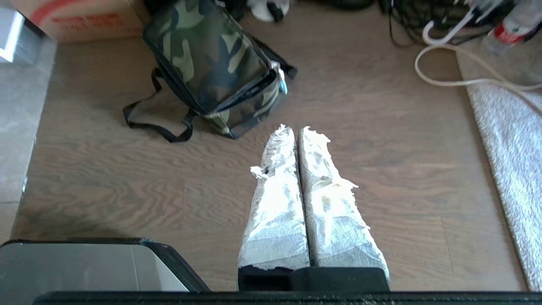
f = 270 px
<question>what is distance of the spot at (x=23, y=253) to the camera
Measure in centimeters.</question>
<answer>42.2 centimeters</answer>
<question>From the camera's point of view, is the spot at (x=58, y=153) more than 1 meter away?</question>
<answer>no</answer>
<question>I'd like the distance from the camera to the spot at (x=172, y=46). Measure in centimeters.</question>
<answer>61.8 centimeters</answer>
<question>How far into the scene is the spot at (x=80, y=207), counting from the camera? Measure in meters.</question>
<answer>0.701 meters</answer>
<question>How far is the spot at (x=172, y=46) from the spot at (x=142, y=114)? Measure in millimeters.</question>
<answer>245 millimeters</answer>
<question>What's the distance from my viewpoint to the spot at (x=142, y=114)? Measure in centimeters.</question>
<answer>76.9 centimeters</answer>
